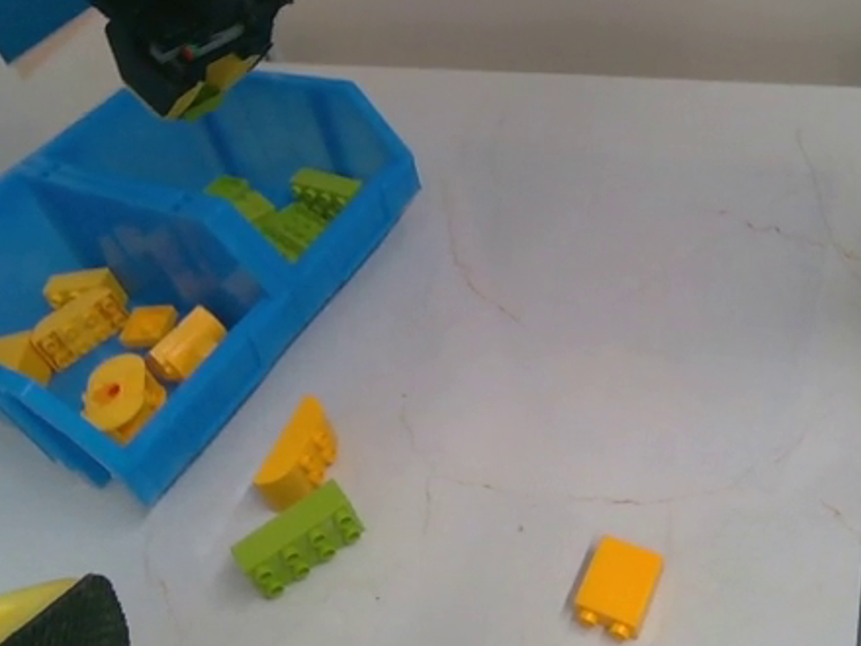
**Question:** In the camera image, is it false that the block seen at (619,586) isn't on the lime green lego seen at (306,535)'s left?
A: yes
B: no
**Answer:** B

**Question:** Which of the block seen at (619,586) or the lime green lego seen at (306,535) does not have the other one to its right, from the camera's view?
A: the lime green lego
B: the block
**Answer:** B

